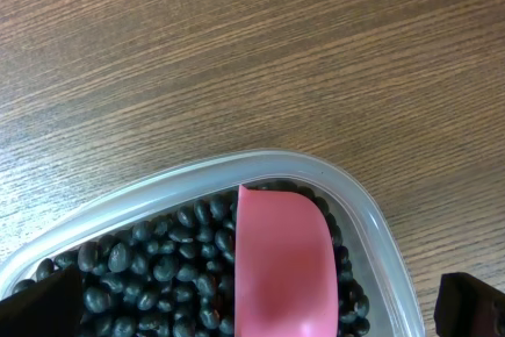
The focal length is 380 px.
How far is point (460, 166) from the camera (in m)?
0.200
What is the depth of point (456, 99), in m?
0.201
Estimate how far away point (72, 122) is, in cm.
21.5
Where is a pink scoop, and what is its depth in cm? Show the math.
Pixel: (286, 269)
Opposite edges: (236, 273), (334, 273)
Apparent size = 334 − 236 = 98 px
Actual size ≈ 3.5 cm
Distance from the camera = focal length × actual size / apparent size = 380 × 3.5 / 98 = 13.6 cm
